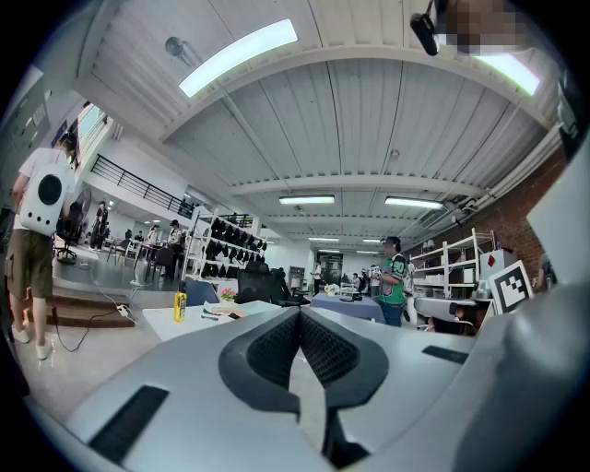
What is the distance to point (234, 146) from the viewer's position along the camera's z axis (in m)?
1.993

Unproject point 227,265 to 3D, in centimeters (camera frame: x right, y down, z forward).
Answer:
(-145.0, 57.1, 268.7)

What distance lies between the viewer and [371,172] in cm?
221.5

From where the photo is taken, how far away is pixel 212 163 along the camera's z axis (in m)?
2.431

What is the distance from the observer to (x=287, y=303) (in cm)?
172.2

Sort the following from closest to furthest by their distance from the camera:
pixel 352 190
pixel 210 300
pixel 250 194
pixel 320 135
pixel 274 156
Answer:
1. pixel 210 300
2. pixel 320 135
3. pixel 274 156
4. pixel 352 190
5. pixel 250 194

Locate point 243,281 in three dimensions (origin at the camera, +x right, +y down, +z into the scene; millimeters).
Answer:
(-722, 598, 1773)

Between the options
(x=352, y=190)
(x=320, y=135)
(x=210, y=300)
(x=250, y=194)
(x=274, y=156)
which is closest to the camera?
(x=210, y=300)

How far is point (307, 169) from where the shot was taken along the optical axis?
7.970 feet

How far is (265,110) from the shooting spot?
1376 mm

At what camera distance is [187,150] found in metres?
2.026

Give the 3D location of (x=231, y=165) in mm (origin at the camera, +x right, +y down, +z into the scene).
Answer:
(-1320, -1460, 2484)

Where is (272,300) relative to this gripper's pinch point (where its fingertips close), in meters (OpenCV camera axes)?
(-0.366, 0.850, 1.787)

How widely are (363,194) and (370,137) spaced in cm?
152.9

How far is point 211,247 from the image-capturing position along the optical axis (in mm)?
2290

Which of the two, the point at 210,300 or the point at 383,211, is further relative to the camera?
the point at 383,211

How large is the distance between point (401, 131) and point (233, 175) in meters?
3.177

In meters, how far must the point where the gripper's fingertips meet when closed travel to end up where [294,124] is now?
2.148

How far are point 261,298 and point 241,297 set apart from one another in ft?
0.859

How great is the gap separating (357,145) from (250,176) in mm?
2202

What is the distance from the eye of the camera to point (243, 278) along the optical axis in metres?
1.787

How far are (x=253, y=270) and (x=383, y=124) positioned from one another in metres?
2.604

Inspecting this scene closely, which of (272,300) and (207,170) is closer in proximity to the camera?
(272,300)

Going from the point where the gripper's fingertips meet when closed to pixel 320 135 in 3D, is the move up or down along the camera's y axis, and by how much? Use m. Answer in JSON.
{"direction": "up", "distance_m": 1.499}

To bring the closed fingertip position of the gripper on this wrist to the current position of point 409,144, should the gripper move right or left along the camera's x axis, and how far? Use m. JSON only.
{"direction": "right", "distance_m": 1.598}

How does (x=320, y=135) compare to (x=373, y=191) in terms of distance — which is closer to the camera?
(x=320, y=135)

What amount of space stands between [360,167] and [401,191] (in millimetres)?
1199
